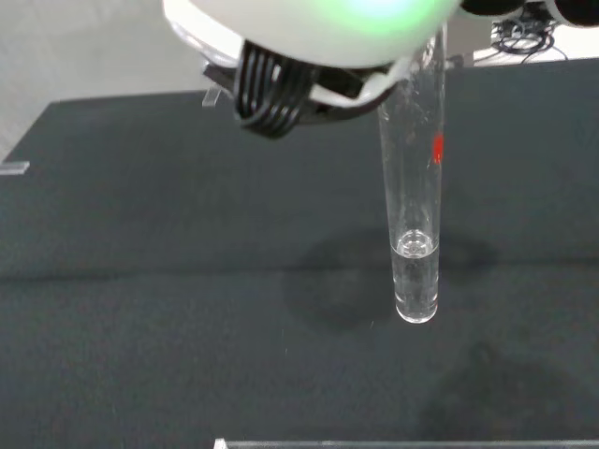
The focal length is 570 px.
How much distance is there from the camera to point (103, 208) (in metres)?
0.604

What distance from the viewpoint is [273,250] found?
0.523 m

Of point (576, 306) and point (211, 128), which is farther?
point (211, 128)

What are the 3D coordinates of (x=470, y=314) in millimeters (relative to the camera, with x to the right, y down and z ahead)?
(129, 69, 442)

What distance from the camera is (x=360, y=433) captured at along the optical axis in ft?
1.255

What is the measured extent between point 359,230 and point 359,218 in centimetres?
1.7

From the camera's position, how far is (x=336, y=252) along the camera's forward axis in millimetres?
511

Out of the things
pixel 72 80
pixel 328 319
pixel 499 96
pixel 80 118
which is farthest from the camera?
pixel 72 80

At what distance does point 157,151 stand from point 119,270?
19.2cm

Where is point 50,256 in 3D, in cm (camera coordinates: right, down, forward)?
(-24.3, 3.0, 55.6)

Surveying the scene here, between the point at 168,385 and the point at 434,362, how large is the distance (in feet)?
0.648

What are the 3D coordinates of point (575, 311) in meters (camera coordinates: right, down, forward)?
(0.205, 0.064, 0.433)

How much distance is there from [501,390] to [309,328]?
5.74 inches

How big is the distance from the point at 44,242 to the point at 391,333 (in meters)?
0.357

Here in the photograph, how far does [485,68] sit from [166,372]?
530 millimetres

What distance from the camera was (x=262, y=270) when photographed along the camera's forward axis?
506 millimetres

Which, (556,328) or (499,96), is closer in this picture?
(556,328)

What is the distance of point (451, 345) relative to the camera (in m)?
0.424

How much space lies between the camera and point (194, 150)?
2.176 ft

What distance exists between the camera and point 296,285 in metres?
0.487

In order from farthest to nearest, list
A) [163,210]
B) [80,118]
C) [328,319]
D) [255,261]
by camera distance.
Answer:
[80,118], [163,210], [255,261], [328,319]

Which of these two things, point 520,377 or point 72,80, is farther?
point 72,80

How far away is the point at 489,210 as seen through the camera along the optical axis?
0.526 m
